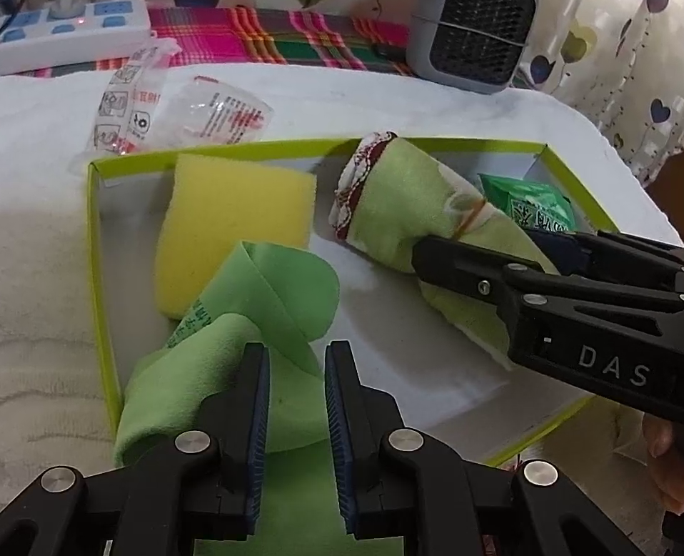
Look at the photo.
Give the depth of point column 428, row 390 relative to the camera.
Close to 0.171 meters.
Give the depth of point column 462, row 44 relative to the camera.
Close to 0.345 meters.
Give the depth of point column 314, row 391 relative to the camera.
Close to 0.139 meters.
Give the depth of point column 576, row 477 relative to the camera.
Close to 0.169 meters.
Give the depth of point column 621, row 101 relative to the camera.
Close to 0.751 meters.
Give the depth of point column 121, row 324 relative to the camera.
Close to 0.147 meters.
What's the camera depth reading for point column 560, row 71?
0.576 meters from the camera.
